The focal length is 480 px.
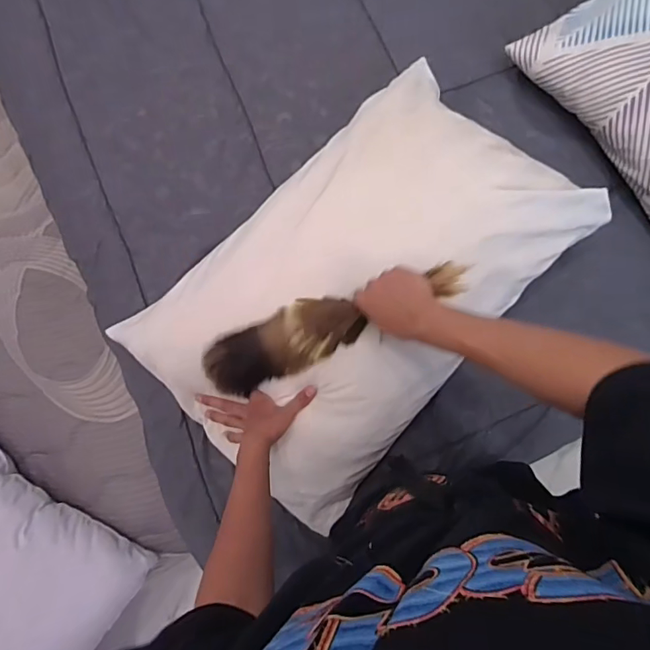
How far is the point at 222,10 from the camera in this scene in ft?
2.95

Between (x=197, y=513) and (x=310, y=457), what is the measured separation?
23.2 centimetres

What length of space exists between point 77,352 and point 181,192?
511mm

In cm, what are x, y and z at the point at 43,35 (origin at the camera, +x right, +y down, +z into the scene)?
(-51.2, -52.6, 87.7)

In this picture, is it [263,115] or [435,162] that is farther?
[263,115]

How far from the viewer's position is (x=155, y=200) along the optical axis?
83.8 centimetres

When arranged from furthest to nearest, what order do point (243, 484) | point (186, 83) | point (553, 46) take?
point (186, 83), point (553, 46), point (243, 484)

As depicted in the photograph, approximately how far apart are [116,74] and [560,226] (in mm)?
802

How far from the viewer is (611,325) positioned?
2.585ft

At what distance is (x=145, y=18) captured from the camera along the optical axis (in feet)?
2.93

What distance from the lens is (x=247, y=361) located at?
66.5cm

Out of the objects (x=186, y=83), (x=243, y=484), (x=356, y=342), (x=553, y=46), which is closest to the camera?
(x=243, y=484)

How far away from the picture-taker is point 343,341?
64.7 cm

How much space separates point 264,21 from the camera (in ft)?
2.95

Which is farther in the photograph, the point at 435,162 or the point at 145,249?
the point at 145,249

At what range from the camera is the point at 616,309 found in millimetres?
798

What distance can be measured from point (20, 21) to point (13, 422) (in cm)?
81.3

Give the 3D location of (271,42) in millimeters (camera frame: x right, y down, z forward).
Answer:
(-99, -525, 898)

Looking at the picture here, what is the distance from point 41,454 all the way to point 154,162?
0.71 metres

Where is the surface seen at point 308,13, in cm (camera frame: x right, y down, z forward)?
(-3.2, -58.4, 90.4)

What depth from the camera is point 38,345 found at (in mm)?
1102

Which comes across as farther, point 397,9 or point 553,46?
point 397,9

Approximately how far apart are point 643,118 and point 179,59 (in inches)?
31.04
